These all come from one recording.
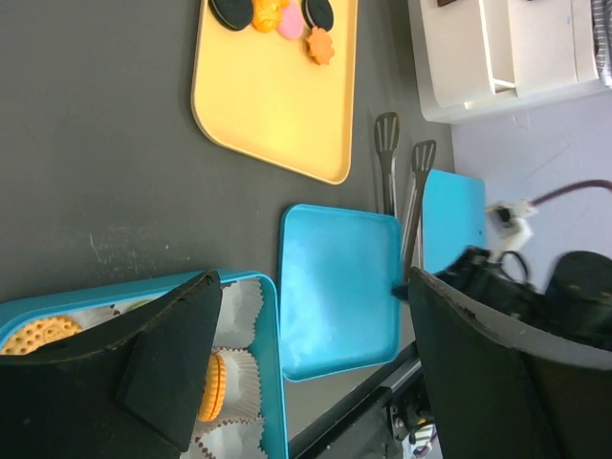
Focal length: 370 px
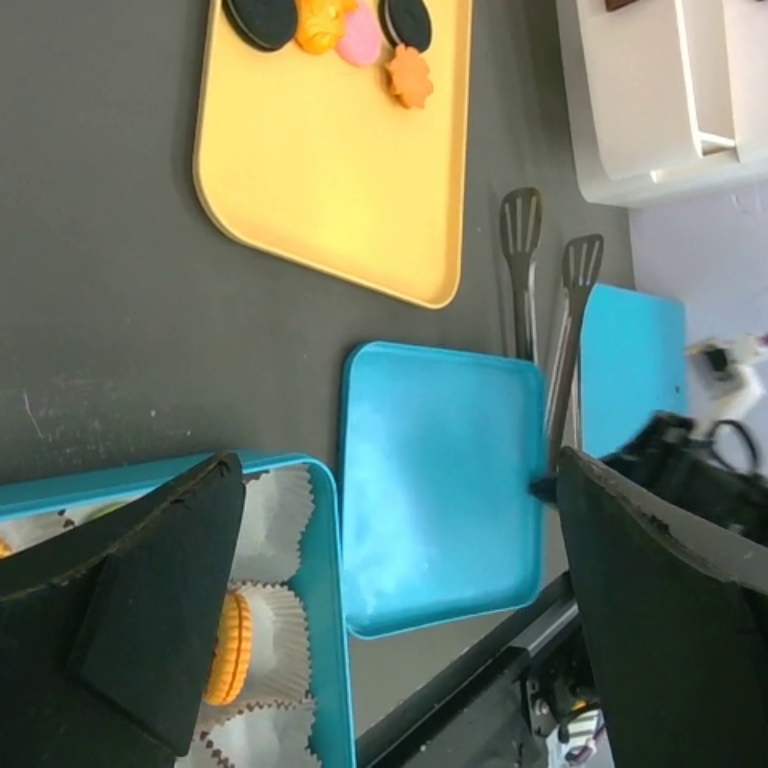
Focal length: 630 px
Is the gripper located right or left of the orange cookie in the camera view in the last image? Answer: right
